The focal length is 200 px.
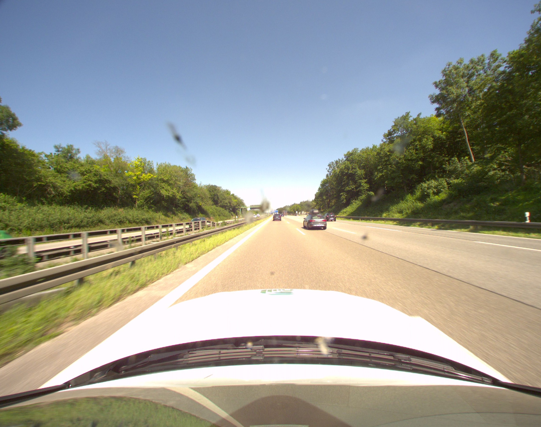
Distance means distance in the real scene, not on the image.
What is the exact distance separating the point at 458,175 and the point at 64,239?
1415 inches

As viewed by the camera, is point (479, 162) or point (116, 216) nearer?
point (479, 162)

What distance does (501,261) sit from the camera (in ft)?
19.3

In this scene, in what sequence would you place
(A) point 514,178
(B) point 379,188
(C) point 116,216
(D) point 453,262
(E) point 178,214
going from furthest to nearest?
1. (E) point 178,214
2. (B) point 379,188
3. (C) point 116,216
4. (A) point 514,178
5. (D) point 453,262

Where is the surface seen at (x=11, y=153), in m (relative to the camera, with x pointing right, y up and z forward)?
(-32.68, 7.22, 25.16)

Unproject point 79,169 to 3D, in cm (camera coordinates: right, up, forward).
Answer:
(-2889, 625, 3002)

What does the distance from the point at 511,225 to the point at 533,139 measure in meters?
11.9

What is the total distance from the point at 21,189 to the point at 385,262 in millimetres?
40158

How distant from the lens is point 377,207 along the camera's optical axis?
122 feet

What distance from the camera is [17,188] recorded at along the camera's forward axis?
82.0 feet

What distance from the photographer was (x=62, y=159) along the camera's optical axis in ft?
99.6

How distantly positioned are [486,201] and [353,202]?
37059 millimetres

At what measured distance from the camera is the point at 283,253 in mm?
7711

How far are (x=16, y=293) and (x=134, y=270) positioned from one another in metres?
1.94

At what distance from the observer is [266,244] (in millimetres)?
9726

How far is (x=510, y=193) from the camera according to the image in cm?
1777

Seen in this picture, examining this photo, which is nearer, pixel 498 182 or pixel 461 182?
pixel 498 182

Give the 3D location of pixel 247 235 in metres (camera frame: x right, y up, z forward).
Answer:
(-1.89, -1.61, 13.97)

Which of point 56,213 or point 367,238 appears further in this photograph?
point 56,213

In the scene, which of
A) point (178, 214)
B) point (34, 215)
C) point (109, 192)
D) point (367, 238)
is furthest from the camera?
point (178, 214)

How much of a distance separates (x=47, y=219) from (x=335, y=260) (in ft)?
108

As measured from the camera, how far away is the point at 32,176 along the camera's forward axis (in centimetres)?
2531

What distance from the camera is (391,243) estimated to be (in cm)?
954
